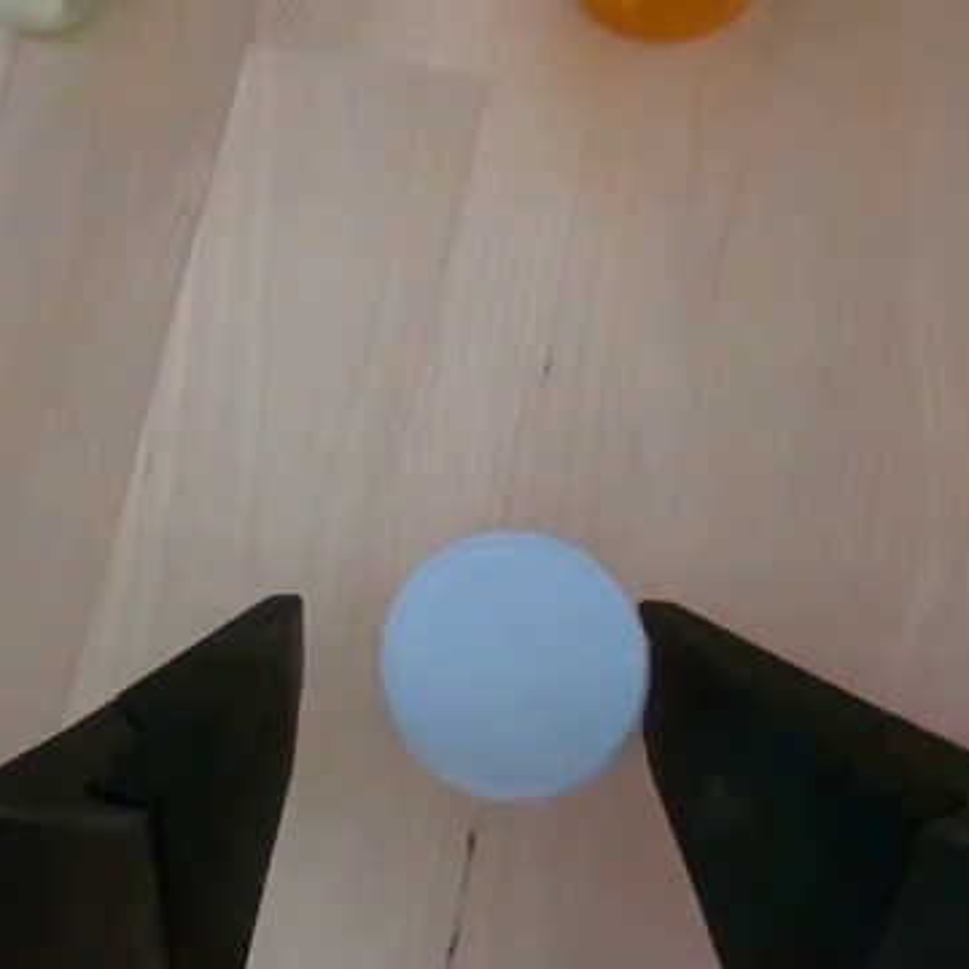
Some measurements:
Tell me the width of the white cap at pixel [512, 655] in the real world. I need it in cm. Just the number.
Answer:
2.6
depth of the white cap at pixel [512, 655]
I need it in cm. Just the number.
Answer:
8.5
